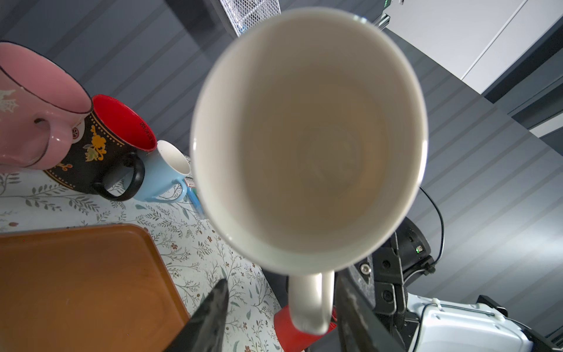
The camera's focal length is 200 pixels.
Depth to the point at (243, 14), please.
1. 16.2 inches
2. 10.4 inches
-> 1. 16.2 inches
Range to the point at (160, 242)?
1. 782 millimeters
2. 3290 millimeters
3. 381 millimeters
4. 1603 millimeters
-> 3. 381 millimeters
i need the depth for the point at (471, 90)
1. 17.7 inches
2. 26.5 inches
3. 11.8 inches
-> 2. 26.5 inches
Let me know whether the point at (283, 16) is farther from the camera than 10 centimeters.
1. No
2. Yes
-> 1. No
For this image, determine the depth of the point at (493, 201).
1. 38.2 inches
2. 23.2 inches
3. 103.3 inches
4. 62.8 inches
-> 2. 23.2 inches
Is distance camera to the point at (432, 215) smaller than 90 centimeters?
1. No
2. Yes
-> 2. Yes
